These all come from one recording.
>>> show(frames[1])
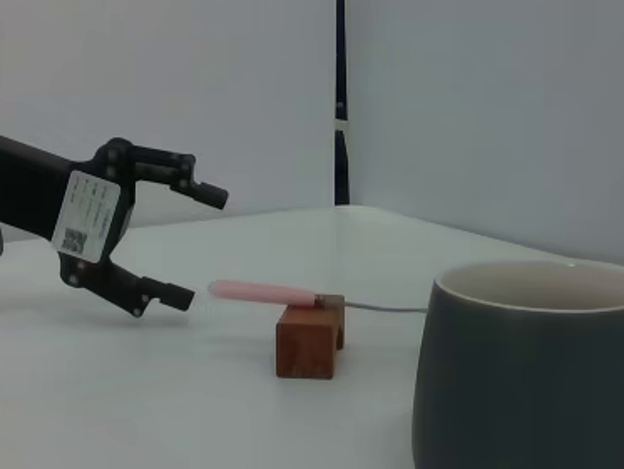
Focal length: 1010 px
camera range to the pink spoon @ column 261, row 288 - 55.9 centimeters.
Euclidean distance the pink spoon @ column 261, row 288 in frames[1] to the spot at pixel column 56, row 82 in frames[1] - 39.8 centimeters.
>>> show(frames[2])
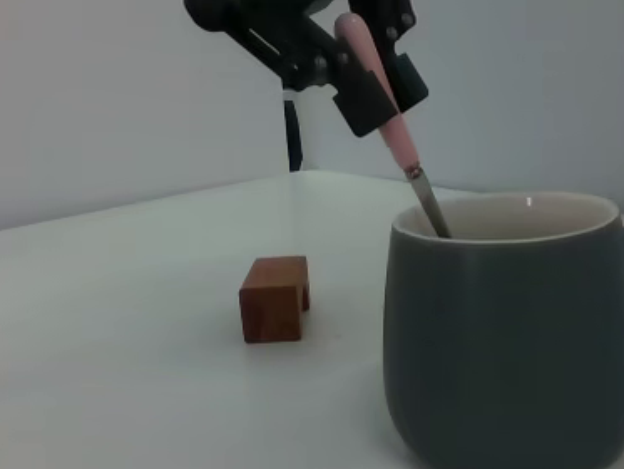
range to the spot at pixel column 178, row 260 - 70.7 centimeters.
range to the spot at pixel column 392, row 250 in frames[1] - 82.7 centimeters.
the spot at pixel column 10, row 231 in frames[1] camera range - 87.1 centimeters.
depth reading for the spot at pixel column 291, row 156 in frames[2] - 102.8 centimeters.
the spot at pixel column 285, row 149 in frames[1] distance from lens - 98.7 centimeters.
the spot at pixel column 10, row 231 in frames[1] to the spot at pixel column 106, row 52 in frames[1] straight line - 17.6 centimeters.
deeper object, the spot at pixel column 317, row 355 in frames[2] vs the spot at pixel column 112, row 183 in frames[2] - The spot at pixel column 112, row 183 in frames[2].
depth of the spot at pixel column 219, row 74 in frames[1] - 93.8 centimeters.
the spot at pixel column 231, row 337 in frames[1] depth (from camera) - 59.4 centimeters.
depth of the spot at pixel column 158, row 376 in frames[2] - 48.3 centimeters.
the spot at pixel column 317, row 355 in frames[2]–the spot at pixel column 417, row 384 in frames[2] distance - 14.6 centimeters.
